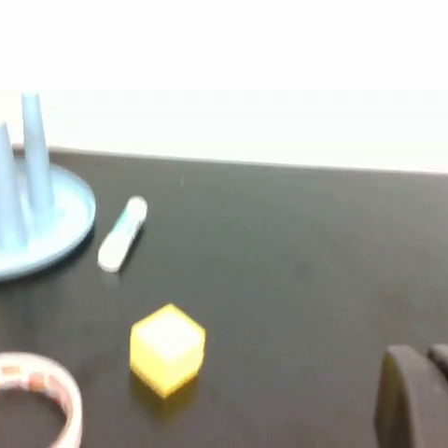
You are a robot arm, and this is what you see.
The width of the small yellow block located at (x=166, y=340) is 6 cm.
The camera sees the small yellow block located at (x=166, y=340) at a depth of 40 cm.
